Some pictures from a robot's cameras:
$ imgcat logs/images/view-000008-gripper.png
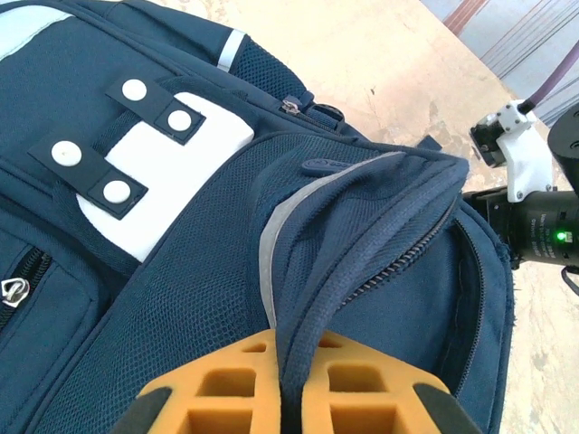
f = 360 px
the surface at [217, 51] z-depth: 255 millimetres
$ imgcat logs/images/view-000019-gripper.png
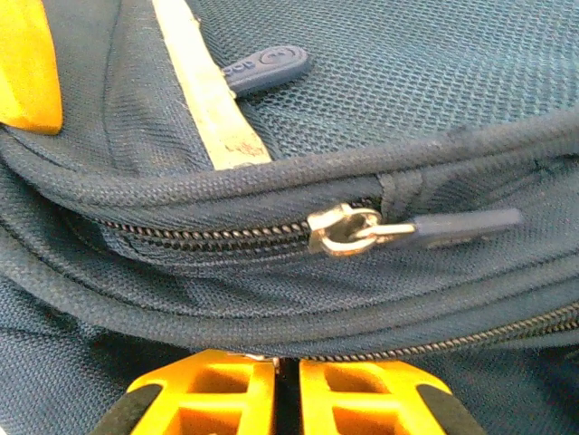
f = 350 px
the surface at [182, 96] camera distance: 74 millimetres
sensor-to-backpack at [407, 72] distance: 79 millimetres
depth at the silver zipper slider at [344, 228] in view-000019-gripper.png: 62 millimetres
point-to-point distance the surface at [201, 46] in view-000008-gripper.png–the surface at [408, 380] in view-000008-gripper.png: 259 millimetres
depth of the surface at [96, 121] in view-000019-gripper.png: 81 millimetres
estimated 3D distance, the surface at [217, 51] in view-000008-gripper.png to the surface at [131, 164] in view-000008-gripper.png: 120 millimetres
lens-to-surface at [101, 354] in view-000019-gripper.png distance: 81 millimetres
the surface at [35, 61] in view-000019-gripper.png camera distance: 76 millimetres
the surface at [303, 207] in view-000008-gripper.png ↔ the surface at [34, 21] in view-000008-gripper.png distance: 221 millimetres
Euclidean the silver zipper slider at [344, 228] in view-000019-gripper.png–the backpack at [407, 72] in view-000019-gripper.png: 42 millimetres
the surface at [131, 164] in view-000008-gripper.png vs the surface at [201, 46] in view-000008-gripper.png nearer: The surface at [131, 164] in view-000008-gripper.png
